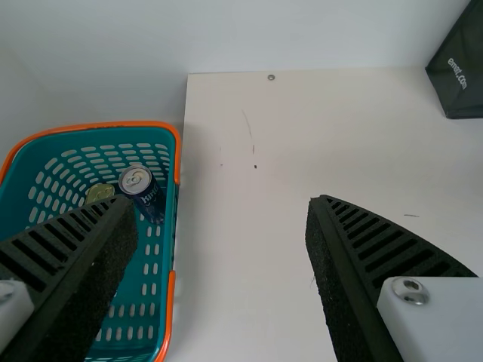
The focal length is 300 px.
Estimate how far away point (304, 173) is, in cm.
49.6
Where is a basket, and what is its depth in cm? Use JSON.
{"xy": [49, 171], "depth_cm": 51.9}
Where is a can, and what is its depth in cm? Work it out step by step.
Position in the image: (99, 191)
Edges: (87, 195), (114, 187)
Size in the image = sqrt((114 - 87)**2 + (195 - 187)**2) = 28 px
Real size ~ 5.9 cm
Depth = focal length * real size / size in the image = 300 * 5.9 / 28 = 63.2 cm
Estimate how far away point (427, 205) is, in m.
0.465
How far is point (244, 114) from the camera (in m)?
0.556
